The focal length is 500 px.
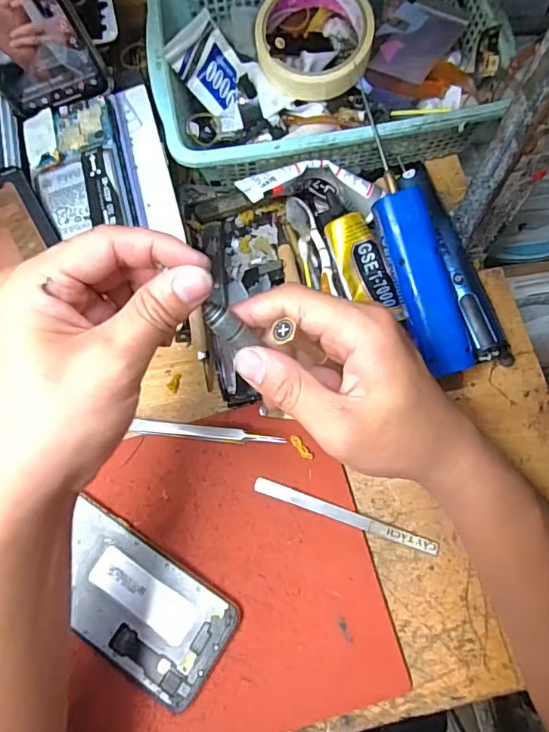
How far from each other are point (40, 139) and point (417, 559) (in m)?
0.407

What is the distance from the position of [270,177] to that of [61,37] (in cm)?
16.9

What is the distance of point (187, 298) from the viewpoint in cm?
22.9

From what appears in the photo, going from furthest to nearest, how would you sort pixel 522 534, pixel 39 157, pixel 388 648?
1. pixel 39 157
2. pixel 388 648
3. pixel 522 534

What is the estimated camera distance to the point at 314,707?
31.9 centimetres

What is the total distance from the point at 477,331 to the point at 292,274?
144 mm

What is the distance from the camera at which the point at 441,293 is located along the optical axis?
0.342 metres

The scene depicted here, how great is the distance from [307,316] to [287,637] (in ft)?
0.710

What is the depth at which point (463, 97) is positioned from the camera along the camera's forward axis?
1.246ft

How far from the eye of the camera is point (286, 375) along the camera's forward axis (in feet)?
0.800

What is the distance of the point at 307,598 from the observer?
335mm

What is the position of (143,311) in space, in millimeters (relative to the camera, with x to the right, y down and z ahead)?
(-58, -24, 225)

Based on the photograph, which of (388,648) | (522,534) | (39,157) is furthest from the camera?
(39,157)

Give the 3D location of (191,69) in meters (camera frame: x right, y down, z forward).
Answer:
(-0.065, -0.235, 0.392)

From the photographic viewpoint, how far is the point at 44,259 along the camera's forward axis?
21.1 centimetres

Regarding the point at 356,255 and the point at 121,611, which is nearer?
the point at 121,611

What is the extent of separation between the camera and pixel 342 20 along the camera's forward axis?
15.92 inches

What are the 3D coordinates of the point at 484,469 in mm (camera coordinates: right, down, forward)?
(107, 52, 253)

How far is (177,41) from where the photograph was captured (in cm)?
37.2

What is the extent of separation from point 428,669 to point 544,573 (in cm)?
11.8

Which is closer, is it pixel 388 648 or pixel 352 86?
pixel 388 648

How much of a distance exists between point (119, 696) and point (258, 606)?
10.0cm

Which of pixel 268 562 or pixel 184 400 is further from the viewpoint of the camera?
pixel 184 400
